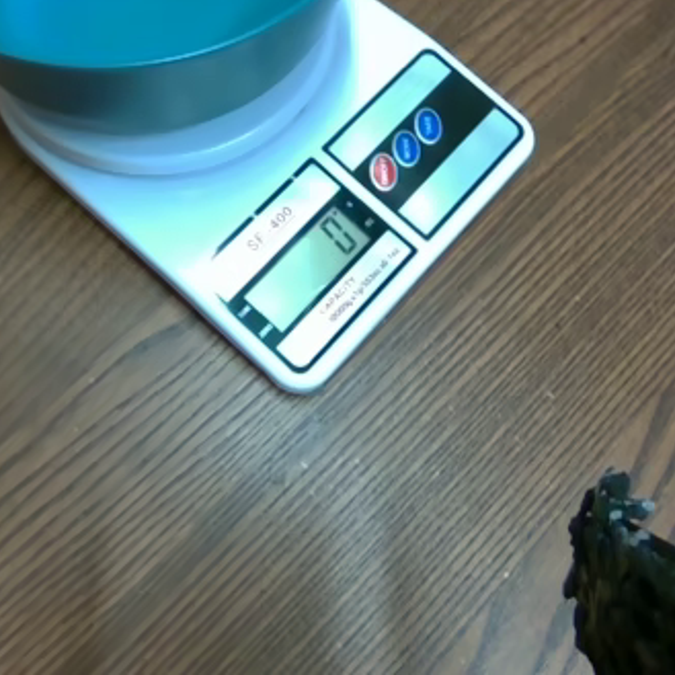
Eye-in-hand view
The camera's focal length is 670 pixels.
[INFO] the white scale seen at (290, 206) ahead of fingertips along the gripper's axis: 18 centimeters
